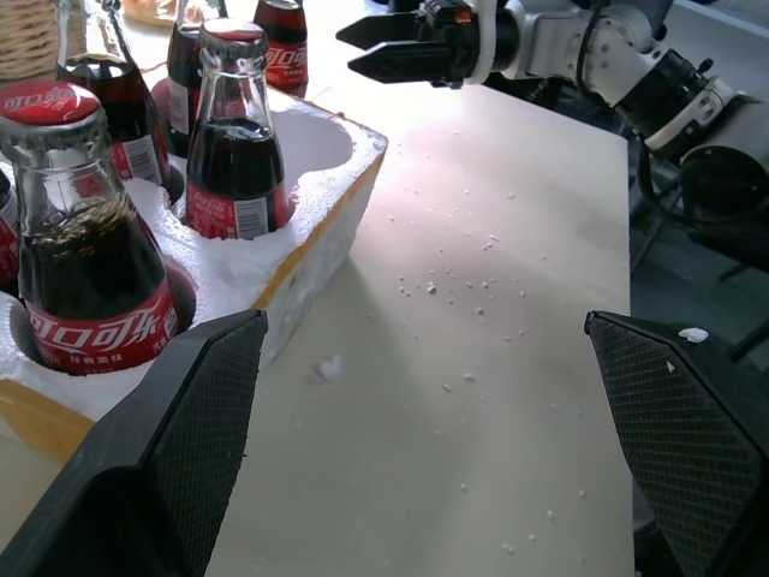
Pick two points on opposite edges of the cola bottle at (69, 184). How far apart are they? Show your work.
True size ~ 10.0 cm
Endpoints: (44, 81), (114, 370)
Apparent size = sqrt((114 - 44)**2 + (370 - 81)**2) = 297 px
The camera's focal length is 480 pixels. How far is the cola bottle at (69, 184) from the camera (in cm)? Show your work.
Distance from the camera = focal length * true size / apparent size = 480 * 10.0 / 297 = 16.2 cm
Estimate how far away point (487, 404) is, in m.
0.31
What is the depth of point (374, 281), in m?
0.37
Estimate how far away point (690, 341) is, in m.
0.08
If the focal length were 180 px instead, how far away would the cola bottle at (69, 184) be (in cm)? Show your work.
Distance from the camera = focal length * true size / apparent size = 180 * 10.0 / 297 = 6.1 cm
